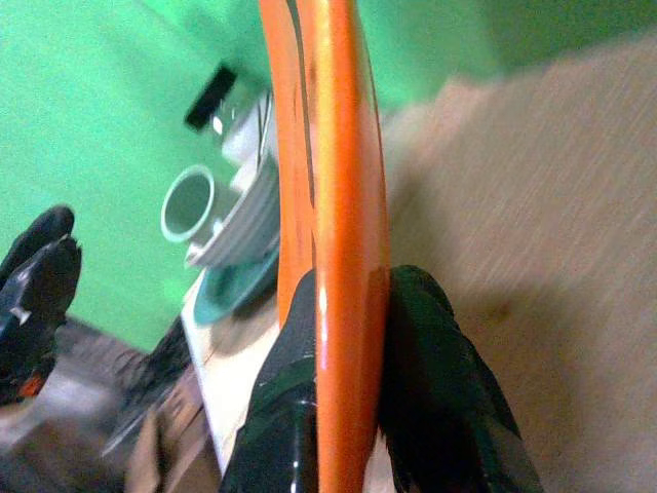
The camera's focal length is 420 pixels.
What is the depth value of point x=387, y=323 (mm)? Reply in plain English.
That's 71mm.
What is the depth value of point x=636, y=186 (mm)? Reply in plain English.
That's 166mm.
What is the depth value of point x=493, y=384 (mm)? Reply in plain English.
That's 64mm.
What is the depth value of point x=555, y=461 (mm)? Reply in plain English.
That's 135mm.
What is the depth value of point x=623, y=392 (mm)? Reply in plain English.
That's 132mm.
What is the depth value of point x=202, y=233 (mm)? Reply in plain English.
That's 416mm.
